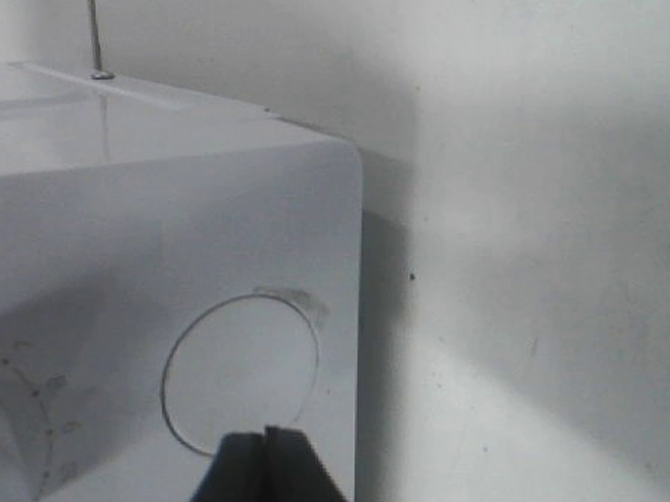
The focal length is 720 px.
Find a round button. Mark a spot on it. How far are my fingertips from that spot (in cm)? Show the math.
Where the fingertips would meet: pixel (261, 484), depth ≈ 12.0 cm
Round button: pixel (239, 375), depth ≈ 14.9 cm
Forward = object depth − fingertip depth = 14.9 − 12.0 = 2.9 cm
Right of the fingertips ≈ -0.4 cm
Down from the fingertips ≈ -1.5 cm
Straight-line distance = √(forward² + right² + down²) = √(2.9² + (-0.4)² + (-1.5)²) = 3.3 cm
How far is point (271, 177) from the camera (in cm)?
14.0
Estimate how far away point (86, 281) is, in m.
0.128
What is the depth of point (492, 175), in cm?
14.1
